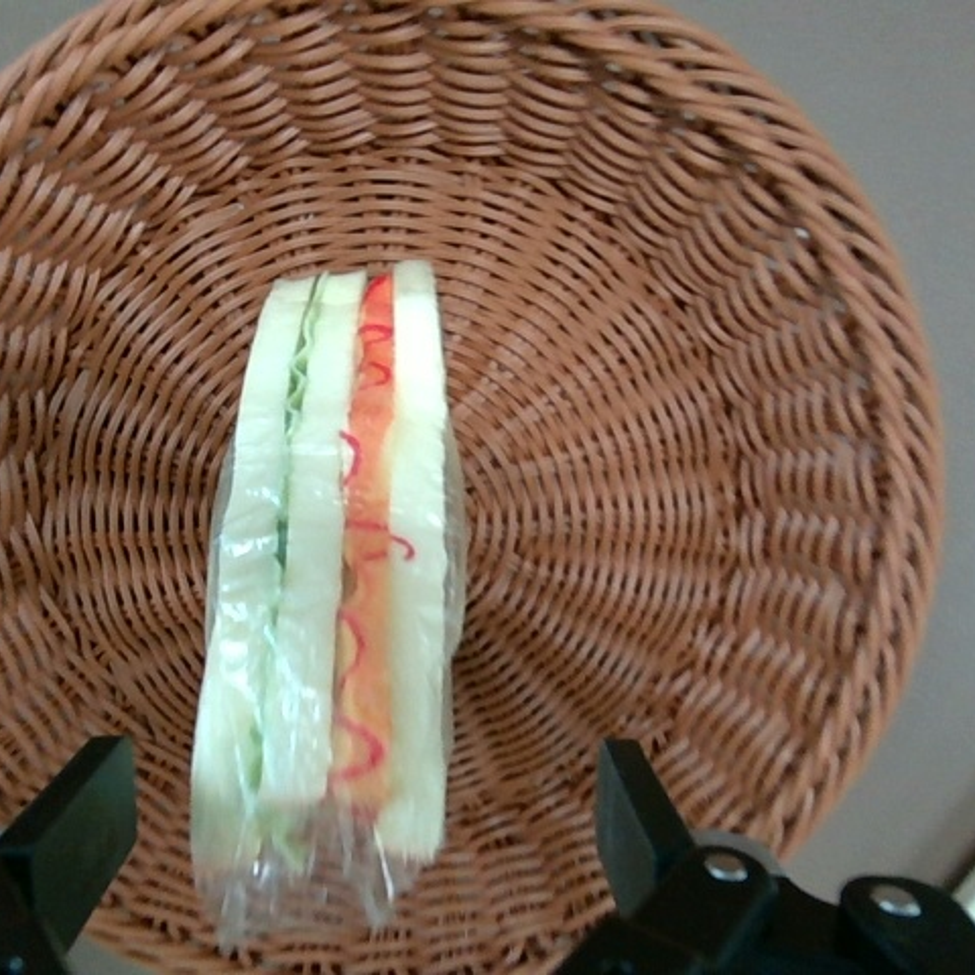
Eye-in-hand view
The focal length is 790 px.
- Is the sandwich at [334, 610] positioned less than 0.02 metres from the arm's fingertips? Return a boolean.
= false
